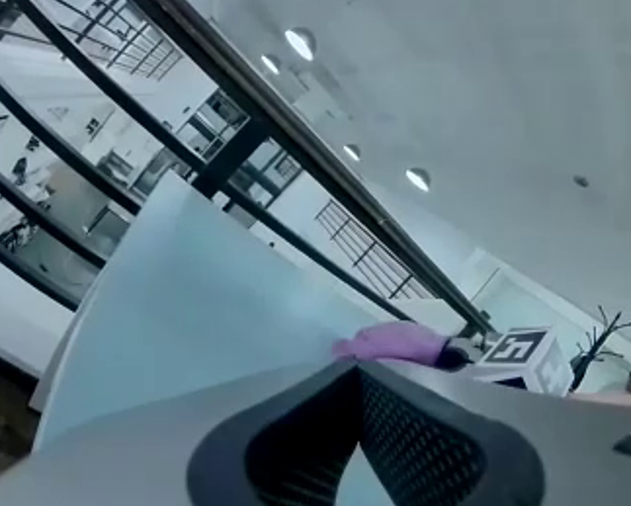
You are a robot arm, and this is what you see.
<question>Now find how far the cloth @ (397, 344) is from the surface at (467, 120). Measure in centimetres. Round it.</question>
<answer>416 cm</answer>
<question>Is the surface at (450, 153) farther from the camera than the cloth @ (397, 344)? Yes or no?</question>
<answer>yes</answer>
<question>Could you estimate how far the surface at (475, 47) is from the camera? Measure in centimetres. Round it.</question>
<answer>249 cm</answer>
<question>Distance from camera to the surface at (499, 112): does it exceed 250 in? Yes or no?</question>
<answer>no</answer>
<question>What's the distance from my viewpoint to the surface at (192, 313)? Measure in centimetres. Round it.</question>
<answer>29 cm</answer>
